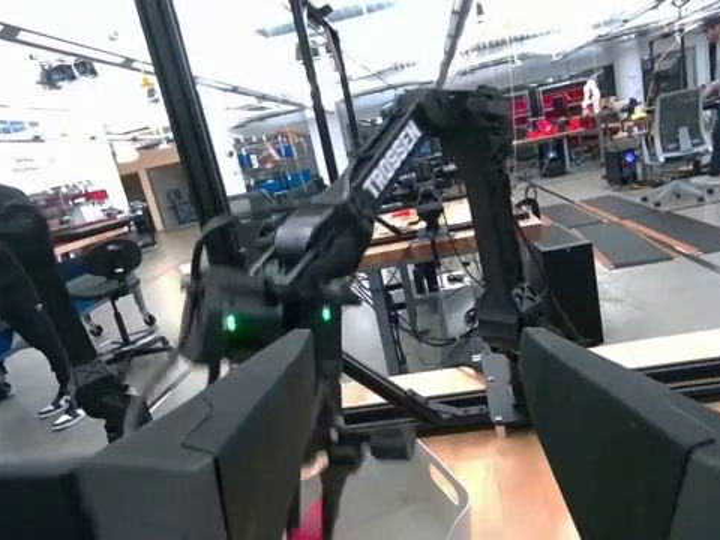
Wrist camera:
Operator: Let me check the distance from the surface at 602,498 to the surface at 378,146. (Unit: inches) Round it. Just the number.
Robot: 16
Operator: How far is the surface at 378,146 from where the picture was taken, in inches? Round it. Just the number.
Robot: 18
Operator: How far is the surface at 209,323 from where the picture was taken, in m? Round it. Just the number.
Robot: 0.35
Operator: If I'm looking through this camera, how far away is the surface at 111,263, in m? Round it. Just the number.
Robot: 3.38
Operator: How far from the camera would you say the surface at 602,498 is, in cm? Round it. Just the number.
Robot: 7
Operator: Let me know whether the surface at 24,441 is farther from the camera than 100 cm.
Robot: yes
